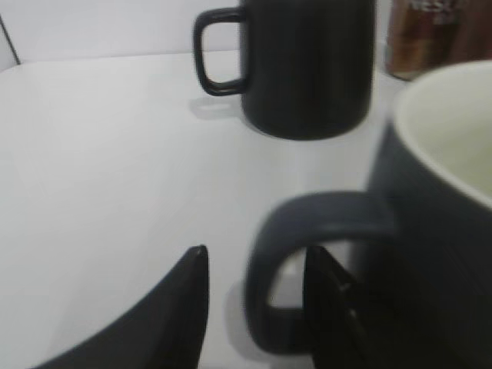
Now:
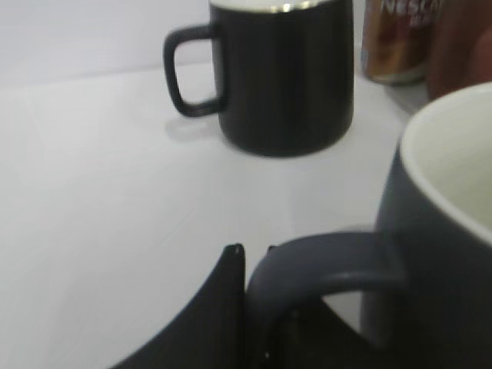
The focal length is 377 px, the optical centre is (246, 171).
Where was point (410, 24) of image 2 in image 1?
[434, 23]
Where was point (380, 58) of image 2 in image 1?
[402, 55]
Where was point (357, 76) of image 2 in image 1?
[378, 70]
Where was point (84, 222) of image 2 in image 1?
[111, 184]
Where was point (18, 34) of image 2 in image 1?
[55, 10]
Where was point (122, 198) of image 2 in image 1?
[147, 166]
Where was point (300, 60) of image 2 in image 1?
[325, 46]
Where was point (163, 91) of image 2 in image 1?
[189, 74]
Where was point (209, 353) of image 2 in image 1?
on the gripper
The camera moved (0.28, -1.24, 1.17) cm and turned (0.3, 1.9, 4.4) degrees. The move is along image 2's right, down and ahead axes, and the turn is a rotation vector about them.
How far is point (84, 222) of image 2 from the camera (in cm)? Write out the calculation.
In image 1: (111, 184)
Lens distortion: small
Without the rotation = (111, 184) rotated by (-0.3, -1.9, -4.4) degrees = (98, 197)
Shift in y = 197 - 222 = -25 px
Pixels from centre = 197 - 171 = 26 px
Depth = (focal length * move down - pixels from centre * move ahead) / shift = (377 * (-1.24) - 26 * 1.17) / (-25) = (-467.48 - 30.42) / (-25) = -497.9 / (-25) = 19.9 cm
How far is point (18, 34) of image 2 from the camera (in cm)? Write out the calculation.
In image 1: (55, 10)
Lens distortion: small
Without the rotation = (55, 10) rotated by (-0.3, -1.9, -4.4) degrees = (27, 25)
Shift in x = 27 - 18 = 9 px, too small to triangulate
Estimated depth ~ 34.9 cm
